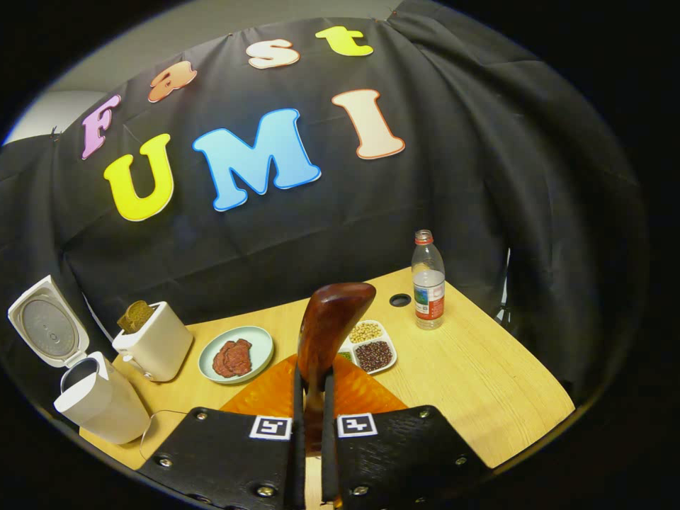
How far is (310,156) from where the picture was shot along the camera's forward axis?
0.62 m

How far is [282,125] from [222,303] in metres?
0.71

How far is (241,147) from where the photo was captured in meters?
0.57

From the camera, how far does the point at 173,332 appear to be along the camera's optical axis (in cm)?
44.0

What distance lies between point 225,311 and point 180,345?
282 mm

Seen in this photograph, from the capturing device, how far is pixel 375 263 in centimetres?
75.0

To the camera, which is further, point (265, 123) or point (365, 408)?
point (265, 123)

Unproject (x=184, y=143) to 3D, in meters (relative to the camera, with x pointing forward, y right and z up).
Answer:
(0.523, -0.483, 0.419)

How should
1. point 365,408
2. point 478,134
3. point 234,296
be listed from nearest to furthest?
point 365,408, point 478,134, point 234,296

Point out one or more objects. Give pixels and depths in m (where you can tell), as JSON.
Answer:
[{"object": "water bottle", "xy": [428, 280]}, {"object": "spoon", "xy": [331, 322], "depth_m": 0.086}, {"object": "cooker", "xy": [100, 397]}, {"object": "wooden table", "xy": [479, 382], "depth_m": 0.252}, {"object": "white toaster", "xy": [157, 343], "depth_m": 0.363}]

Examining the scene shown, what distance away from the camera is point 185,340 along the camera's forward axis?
475 mm

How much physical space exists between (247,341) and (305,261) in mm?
334

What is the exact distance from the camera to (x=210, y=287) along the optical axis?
68.7 centimetres

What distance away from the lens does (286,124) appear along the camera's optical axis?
1.885 feet

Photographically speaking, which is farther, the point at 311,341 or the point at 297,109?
the point at 297,109

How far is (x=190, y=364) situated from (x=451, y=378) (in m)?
0.59

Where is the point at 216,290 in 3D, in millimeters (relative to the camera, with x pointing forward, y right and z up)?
(693, -420, -137)

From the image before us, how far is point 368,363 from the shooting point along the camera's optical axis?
360 millimetres
